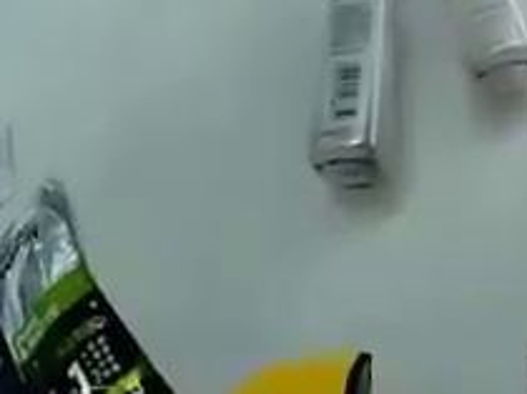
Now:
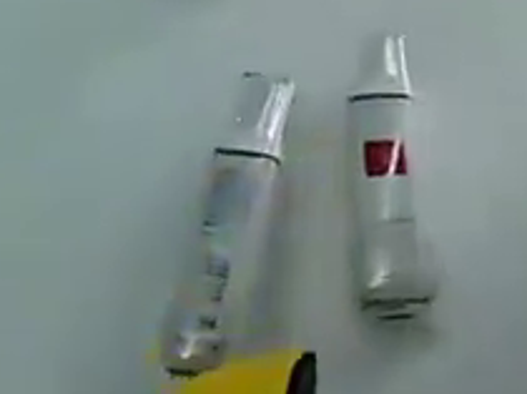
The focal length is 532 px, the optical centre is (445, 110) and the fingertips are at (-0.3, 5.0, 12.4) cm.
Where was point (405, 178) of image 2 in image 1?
out of view
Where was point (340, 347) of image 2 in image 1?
[459, 129]
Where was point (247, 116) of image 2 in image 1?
out of view
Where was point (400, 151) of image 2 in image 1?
out of view
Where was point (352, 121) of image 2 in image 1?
out of view
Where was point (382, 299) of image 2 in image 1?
[494, 66]
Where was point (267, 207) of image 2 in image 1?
[383, 26]
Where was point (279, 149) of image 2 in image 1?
out of view
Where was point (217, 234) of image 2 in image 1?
[346, 51]
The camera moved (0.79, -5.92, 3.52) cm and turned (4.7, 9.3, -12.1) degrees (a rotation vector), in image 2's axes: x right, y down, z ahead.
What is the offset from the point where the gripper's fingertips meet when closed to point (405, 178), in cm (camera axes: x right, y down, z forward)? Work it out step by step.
In image 1: out of view, so can't triangulate
Depth by eye ≈ 18.5 cm
Right of the camera = (x - centre x) × depth / focal length = (405 - 445) × 18.5 / 532 = -1.4 cm
Down from the camera = (y - centre y) × depth / focal length = (178 - 110) × 18.5 / 532 = 2.4 cm
From the fingertips = (right, down, depth) - fingertips = (-1.4, 2.4, 18.5) - (-0.3, 5.0, 12.4) = (-1.1, -2.6, 6.1) cm
Between the fingers? no
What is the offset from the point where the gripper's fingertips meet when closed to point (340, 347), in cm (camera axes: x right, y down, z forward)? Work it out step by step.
In image 1: (459, 129)
Lens distortion: too large to triangulate
Depth by eye ≈ 16.8 cm
Right of the camera ≈ -3.7 cm
Down from the camera ≈ 8.2 cm
From the fingertips = (right, down, depth) - fingertips = (-3.7, 8.2, 16.8) - (-0.3, 5.0, 12.4) = (-3.4, 3.2, 4.4) cm
Between the fingers? no
